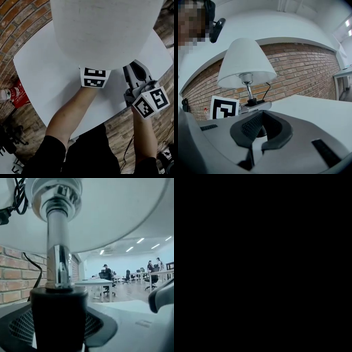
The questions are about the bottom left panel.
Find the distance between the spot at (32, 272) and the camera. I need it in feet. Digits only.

1.4

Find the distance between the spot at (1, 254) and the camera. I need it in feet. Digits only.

0.7

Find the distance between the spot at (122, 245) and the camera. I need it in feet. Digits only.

18.8

